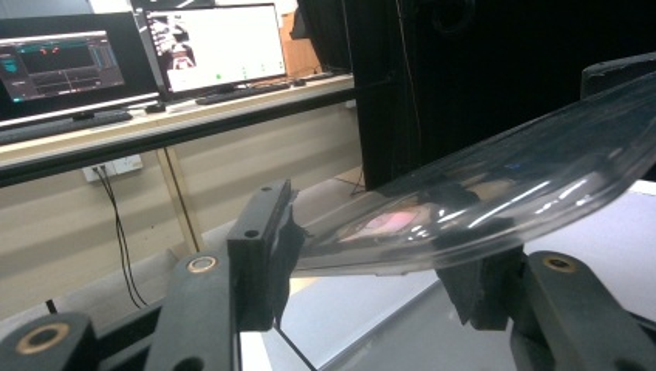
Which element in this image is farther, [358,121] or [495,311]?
[358,121]

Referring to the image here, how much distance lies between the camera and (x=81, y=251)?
112.5cm

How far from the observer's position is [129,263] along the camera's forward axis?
47.95 inches

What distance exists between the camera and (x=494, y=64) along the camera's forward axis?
1.251 meters

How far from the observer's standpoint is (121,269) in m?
1.212

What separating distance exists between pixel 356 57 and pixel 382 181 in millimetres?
533

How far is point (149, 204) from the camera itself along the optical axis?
1.228 meters

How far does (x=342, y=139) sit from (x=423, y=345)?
5.045 feet

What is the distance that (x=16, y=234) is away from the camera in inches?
39.87

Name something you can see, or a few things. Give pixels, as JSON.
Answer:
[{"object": "lid", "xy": [480, 209]}]

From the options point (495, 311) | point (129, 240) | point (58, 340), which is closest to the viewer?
point (58, 340)

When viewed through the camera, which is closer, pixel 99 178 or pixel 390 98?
pixel 99 178

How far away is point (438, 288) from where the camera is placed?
0.964ft

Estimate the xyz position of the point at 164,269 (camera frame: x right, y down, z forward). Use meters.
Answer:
(-0.747, 0.382, 1.524)

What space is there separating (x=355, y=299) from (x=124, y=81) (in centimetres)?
149.7

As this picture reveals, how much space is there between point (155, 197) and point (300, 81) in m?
0.917

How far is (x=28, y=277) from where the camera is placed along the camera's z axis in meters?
1.058

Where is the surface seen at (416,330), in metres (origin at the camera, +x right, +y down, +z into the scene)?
(0.068, 0.111, 0.257)
